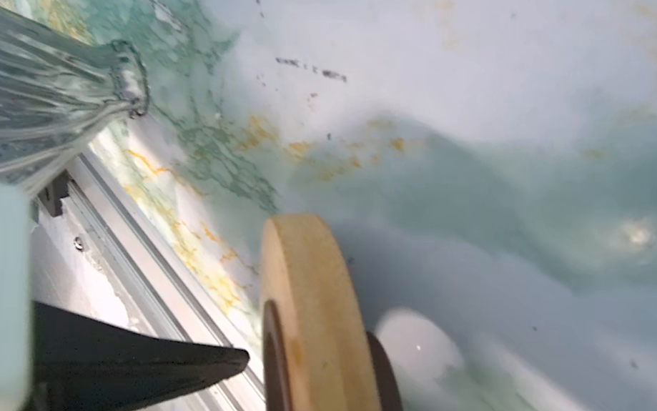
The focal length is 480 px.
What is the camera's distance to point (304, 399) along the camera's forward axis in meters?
0.082

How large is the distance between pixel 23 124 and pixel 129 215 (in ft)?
0.354

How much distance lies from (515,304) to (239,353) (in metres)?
0.091

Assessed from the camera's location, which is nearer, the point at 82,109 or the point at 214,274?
the point at 82,109

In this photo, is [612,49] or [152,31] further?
[152,31]

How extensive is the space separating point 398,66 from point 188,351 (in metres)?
0.102

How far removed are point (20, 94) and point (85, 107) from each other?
2.9 centimetres

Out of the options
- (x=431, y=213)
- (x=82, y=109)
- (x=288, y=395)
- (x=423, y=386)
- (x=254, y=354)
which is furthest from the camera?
(x=254, y=354)

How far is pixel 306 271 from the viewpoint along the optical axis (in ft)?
0.310

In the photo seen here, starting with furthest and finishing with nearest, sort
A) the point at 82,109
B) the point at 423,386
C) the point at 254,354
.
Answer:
the point at 254,354
the point at 82,109
the point at 423,386

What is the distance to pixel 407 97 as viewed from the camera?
4.32 inches

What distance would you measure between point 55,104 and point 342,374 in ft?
0.479

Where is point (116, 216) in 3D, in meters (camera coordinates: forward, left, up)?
(0.272, 0.119, -0.006)

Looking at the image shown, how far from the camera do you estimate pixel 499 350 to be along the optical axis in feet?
0.370

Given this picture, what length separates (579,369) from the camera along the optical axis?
10.0cm

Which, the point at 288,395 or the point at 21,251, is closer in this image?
the point at 21,251

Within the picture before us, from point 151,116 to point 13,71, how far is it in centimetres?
5.7

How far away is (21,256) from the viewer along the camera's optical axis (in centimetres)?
6.1

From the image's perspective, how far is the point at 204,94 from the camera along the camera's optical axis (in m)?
0.171

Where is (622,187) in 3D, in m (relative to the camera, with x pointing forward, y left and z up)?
(0.083, -0.052, 0.003)

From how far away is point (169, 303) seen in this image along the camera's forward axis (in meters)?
0.254

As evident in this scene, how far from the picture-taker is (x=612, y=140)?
0.082 m

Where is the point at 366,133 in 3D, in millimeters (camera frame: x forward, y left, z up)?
(122, -10, 18)
